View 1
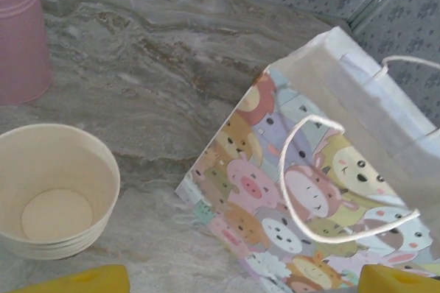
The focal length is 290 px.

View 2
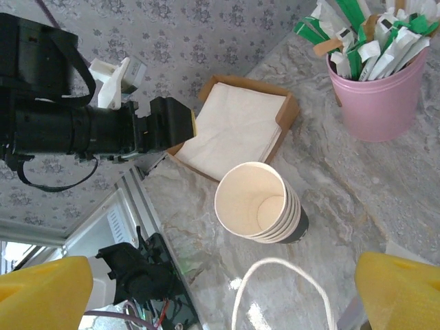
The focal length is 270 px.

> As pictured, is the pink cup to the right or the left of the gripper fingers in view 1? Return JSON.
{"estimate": "left"}
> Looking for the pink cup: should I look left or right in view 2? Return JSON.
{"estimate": "right"}
